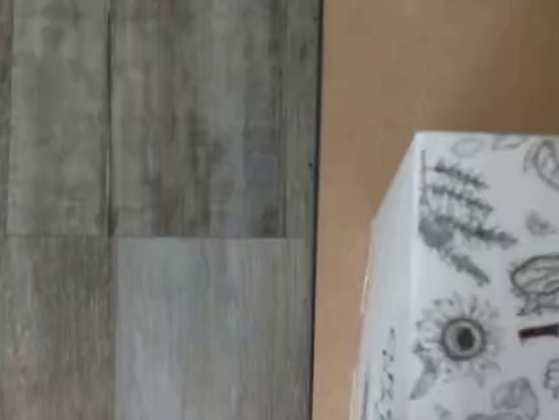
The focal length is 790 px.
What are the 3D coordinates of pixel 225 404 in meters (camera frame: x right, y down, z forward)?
(-0.026, 0.094, 0.384)

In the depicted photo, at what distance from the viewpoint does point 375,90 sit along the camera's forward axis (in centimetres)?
32.0

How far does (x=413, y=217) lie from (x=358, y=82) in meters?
0.194

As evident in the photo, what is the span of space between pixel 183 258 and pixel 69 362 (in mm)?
74

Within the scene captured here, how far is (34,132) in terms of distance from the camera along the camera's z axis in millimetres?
402

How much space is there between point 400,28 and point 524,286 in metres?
0.211

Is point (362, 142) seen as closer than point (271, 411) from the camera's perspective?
Yes

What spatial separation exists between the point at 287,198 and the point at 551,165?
26.5 centimetres

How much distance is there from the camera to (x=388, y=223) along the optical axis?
198 mm

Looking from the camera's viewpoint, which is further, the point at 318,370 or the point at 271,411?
the point at 271,411

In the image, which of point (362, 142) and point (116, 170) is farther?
point (116, 170)

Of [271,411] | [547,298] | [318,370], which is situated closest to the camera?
[547,298]

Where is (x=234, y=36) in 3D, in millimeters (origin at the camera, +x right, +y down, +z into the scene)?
(-22, -86, 403)

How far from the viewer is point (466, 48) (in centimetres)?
31.9

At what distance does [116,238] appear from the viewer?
1.295 ft

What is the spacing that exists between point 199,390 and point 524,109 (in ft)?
0.655

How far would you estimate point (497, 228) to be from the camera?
0.130 meters

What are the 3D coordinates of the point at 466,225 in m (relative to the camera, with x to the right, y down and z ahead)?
(0.031, 0.003, 0.131)

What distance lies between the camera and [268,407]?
0.382 meters

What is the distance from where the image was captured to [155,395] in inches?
15.18

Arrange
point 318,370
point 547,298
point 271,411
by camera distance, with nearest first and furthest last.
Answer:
1. point 547,298
2. point 318,370
3. point 271,411

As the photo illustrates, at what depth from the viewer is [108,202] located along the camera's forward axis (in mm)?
397

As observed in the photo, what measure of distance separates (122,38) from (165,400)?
7.04 inches
